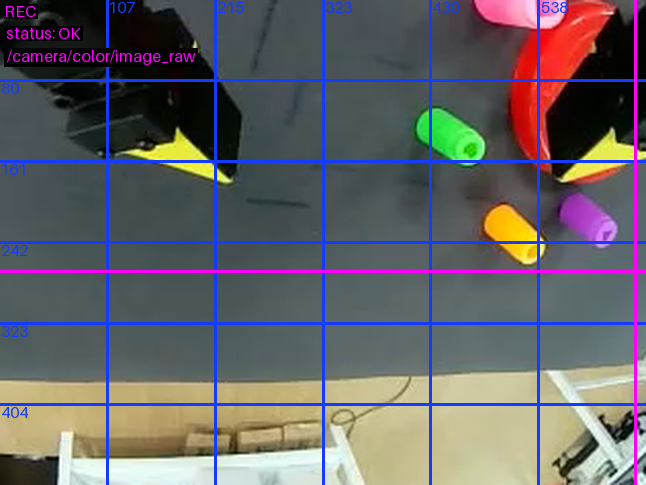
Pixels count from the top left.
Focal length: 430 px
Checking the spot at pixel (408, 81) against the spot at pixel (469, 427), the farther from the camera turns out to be the spot at pixel (469, 427).
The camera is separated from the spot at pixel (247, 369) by 38.2 centimeters.
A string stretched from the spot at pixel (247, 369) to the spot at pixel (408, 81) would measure 27.8 centimeters.
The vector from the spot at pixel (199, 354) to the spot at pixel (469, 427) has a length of 210.0 centimeters.
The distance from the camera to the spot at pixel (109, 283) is 29.7 centimeters.
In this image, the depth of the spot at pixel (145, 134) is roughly 7.8 centimeters.
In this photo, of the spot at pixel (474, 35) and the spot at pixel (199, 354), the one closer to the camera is the spot at pixel (474, 35).
